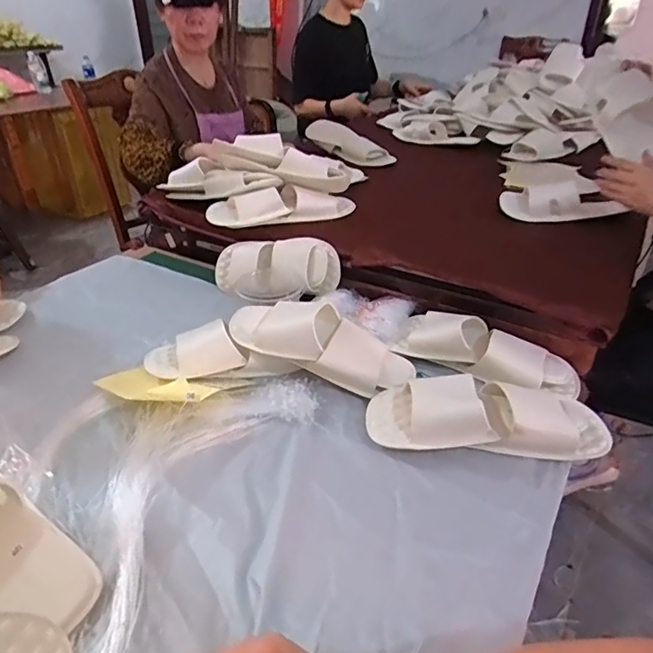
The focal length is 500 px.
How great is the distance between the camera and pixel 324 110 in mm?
1941

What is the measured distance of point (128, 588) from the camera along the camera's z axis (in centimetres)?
48.0

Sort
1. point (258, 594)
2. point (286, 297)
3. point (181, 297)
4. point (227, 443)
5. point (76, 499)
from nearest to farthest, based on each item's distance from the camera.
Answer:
point (258, 594) → point (76, 499) → point (227, 443) → point (286, 297) → point (181, 297)

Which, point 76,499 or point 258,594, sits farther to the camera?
point 76,499

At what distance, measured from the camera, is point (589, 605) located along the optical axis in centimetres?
113.6

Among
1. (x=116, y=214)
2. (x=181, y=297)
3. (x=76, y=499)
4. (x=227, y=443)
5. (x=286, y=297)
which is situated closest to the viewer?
(x=76, y=499)

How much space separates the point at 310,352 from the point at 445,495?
252mm

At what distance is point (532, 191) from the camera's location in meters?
1.066

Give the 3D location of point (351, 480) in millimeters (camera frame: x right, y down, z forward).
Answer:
(29, 183, 601)

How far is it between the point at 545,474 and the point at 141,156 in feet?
3.654

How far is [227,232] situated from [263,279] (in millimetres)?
197

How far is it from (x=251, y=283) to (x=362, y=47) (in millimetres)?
1609

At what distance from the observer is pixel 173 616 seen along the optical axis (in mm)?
468

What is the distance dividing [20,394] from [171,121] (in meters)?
0.930

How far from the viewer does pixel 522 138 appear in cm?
146.4

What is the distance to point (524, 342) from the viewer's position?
0.786 meters

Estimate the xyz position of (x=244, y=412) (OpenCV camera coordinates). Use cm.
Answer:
(-11.0, 11.5, 67.8)

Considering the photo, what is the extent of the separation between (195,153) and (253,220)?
1.101ft

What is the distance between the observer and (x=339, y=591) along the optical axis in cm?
49.4

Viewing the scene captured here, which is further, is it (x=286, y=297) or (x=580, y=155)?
(x=580, y=155)

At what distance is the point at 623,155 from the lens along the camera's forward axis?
922 mm

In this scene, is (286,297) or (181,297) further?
(181,297)

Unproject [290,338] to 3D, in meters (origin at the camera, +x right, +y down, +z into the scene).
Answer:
(-0.049, 0.016, 0.694)
